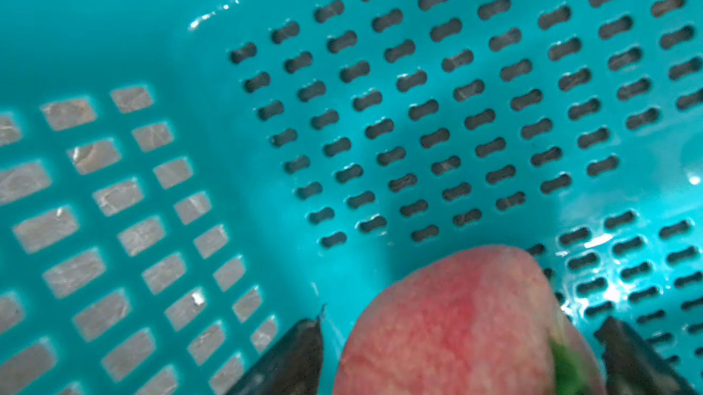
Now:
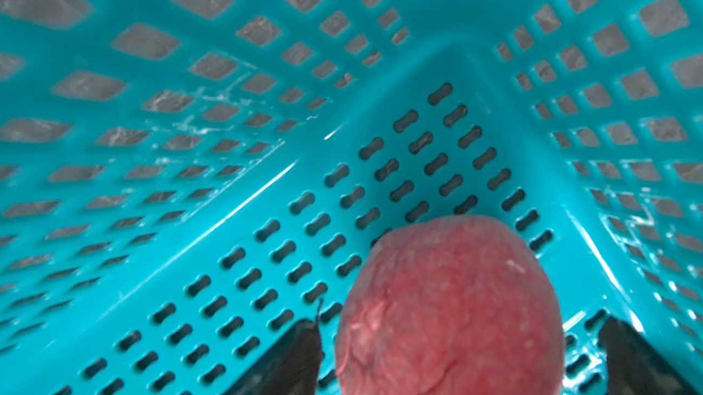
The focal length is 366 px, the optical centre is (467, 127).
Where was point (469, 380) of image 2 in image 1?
out of view
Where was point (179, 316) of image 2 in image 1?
out of view
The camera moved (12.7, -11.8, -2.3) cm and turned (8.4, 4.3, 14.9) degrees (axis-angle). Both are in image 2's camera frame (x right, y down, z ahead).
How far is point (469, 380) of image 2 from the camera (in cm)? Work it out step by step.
Same point in image 1: out of view, so can't triangulate
Estimated depth ≈ 7.6 cm
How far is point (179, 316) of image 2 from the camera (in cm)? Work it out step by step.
Same point in image 1: out of view, so can't triangulate
Estimated depth ≈ 12.8 cm
